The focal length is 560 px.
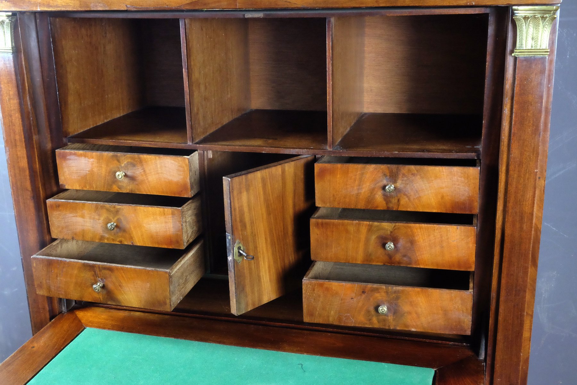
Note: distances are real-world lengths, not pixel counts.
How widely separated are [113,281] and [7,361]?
0.31 metres

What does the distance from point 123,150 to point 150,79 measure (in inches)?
14.7

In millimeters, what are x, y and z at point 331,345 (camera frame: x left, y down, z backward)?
(-113, 403, -1471)

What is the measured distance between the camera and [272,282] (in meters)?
1.47

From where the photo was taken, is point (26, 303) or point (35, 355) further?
point (26, 303)

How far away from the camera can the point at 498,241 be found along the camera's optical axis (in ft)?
4.22

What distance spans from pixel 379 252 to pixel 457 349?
13.2 inches

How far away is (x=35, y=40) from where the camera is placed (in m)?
1.45

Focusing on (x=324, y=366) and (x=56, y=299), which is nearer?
(x=324, y=366)

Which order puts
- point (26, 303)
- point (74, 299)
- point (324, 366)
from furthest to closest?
1. point (26, 303)
2. point (74, 299)
3. point (324, 366)

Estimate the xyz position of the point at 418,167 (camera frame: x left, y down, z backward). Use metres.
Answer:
(-0.31, -0.06, -1.32)

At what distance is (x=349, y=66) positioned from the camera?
5.02 feet

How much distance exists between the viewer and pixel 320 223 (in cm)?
141

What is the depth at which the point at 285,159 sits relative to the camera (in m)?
1.46

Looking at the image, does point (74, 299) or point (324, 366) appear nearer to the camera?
point (324, 366)

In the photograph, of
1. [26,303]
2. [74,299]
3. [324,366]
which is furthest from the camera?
[26,303]

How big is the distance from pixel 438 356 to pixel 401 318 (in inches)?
5.7

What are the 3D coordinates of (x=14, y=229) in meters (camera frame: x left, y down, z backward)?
(0.90, 0.12, -1.84)

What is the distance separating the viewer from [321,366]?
138 cm

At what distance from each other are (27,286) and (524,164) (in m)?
1.39

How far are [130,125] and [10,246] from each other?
24.2 inches

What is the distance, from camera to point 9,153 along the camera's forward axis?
1521mm

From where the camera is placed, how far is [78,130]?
63.4 inches
